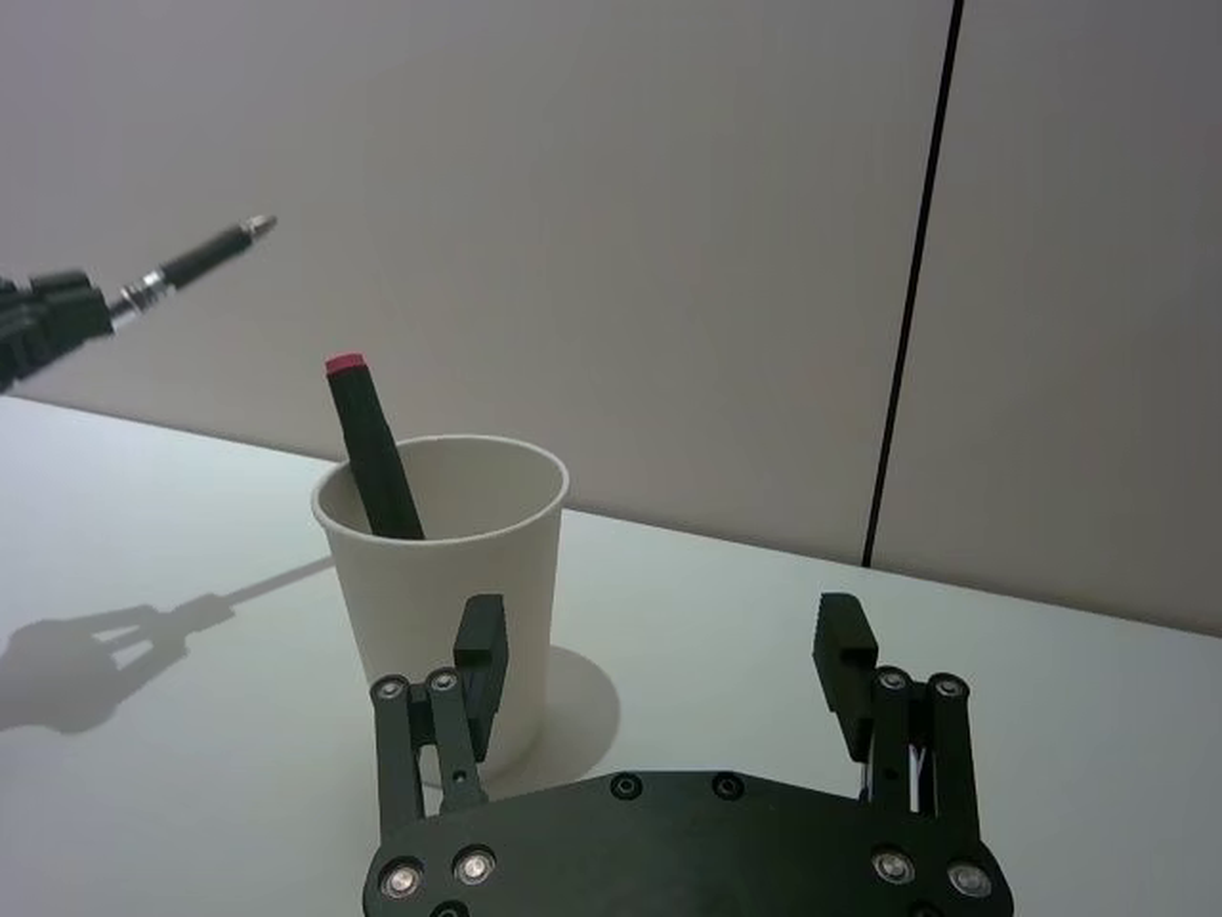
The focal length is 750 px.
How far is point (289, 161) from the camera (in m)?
0.47
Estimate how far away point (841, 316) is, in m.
0.39
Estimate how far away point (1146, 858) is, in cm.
25.7
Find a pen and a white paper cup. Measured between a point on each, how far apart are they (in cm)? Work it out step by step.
Pen: at (375, 463), depth: about 27.0 cm
White paper cup: at (489, 495), depth: about 30.7 cm
Gap across the image: about 3.8 cm
Depth gap = 30.7 - 27.0 = 3.7 cm
Distance = sqrt(gap across the image^2 + depth gap^2) = sqrt(3.8^2 + 3.7^2) = 5.3 cm
